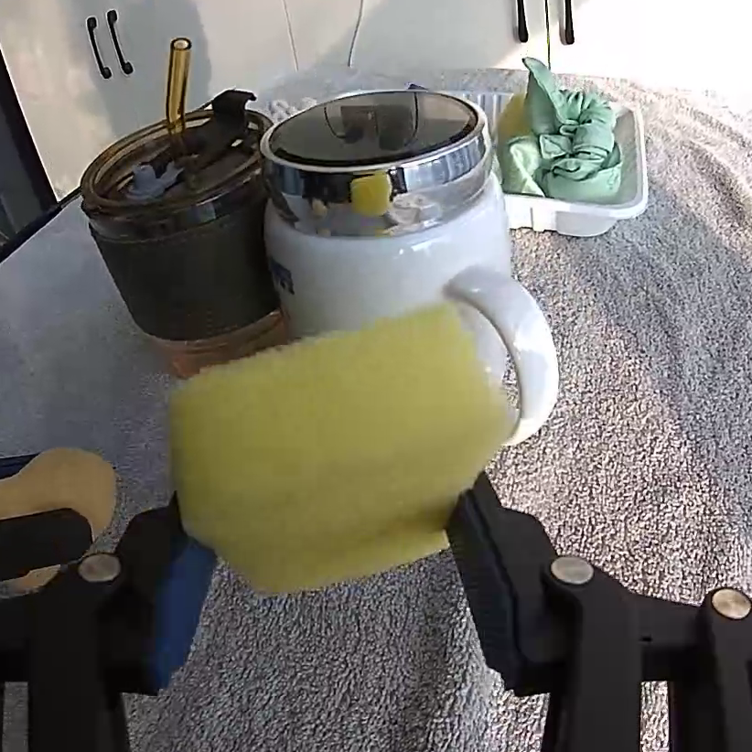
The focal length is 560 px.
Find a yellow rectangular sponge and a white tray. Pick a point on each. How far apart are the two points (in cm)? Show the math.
Yellow rectangular sponge: at (332, 442), depth ≈ 9.1 cm
White tray: at (570, 213), depth ≈ 29.6 cm
Gap in the image plane ≈ 15.8 cm
Depth gap = 29.6 - 9.1 = 20.5 cm
Distance = √(gap in the image plane² + depth gap²) = √(15.8² + 20.5²) = 25.9 cm
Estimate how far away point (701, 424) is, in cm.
19.6
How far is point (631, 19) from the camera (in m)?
0.56
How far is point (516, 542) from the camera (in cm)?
8.4
